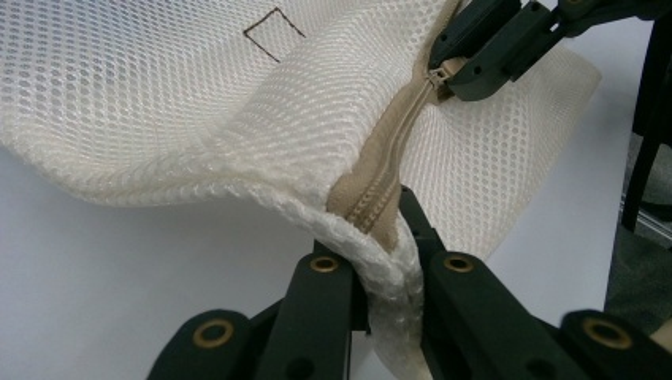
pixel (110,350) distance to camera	10.6 cm
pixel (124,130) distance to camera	13.0 cm
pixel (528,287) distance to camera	15.2 cm
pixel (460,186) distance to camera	16.1 cm
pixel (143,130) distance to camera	13.5 cm
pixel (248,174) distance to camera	8.3 cm
